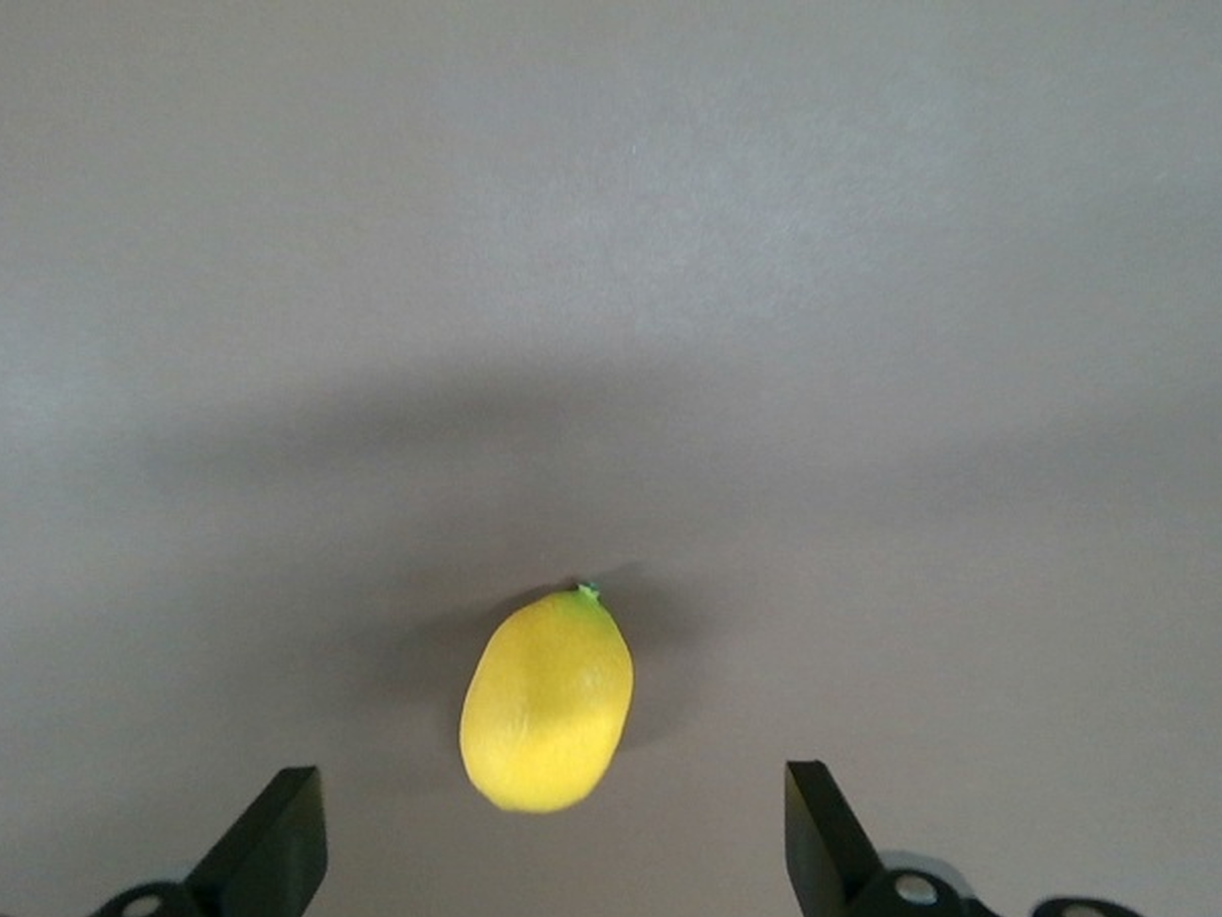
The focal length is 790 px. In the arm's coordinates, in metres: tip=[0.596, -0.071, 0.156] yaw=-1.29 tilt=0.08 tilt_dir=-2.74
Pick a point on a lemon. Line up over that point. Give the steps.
Lemon: at (547, 707)
Where the gripper would land: (573, 554)
Offset right in the image ≈ -0.010 m
Offset up in the image ≈ -0.044 m
Image right, in the arm's axes = (cos(yaw), sin(yaw)) = (cos(-1.29), sin(-1.29)) = (0.277, -0.961)
Image up, in the arm's axes = (-sin(yaw), cos(yaw)) = (0.961, 0.277)
Move = offset right × image right + offset up × image up = -0.010 × (0.277, -0.961) + (-0.044) × (0.961, 0.277) = (-0.045, -0.003) m
Goal = tip + move = (0.596, -0.071) + (-0.045, -0.003) = (0.551, -0.074) m
Length of the move = √((-0.045)² + (-0.003)²) = 0.045 m
Lined up to begin with (within 0.02 m)? 0.045 ≥ 0.02, so no
